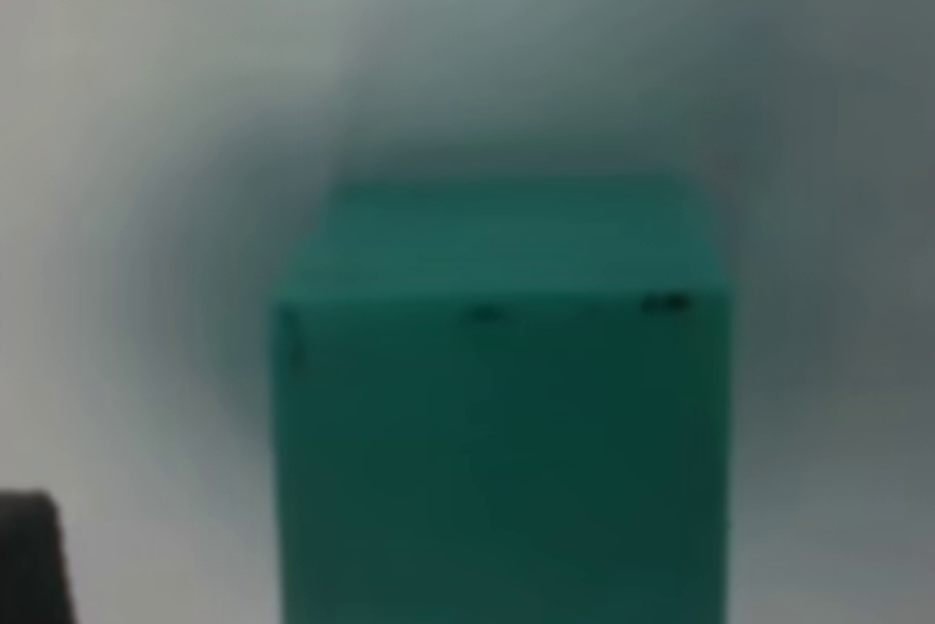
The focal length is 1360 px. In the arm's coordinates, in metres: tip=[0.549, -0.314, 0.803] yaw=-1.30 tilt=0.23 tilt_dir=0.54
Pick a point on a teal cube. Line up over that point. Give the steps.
Teal cube: at (504, 435)
Where the gripper would land: (513, 540)
Error right in the picture ≈ -0.001 m
Error up in the picture ≈ 0.012 m
Picture right, in the arm's axes = (cos(yaw), sin(yaw)) = (cos(-1.30), sin(-1.30)) = (0.267, -0.964)
Picture up, in the arm's axes = (-sin(yaw), cos(yaw)) = (0.964, 0.267)
Move = error right × picture right + error up × picture up = -0.001 × (0.267, -0.964) + 0.012 × (0.964, 0.267) = (0.011, 0.004) m
New position = tip + move = (0.549, -0.314) + (0.011, 0.004) = (0.560, -0.310) m
Length of the move = √(0.011² + 0.004²) = 0.012 m
Lined up before moving (within 0.02 m)? 0.012 < 0.02, so yes
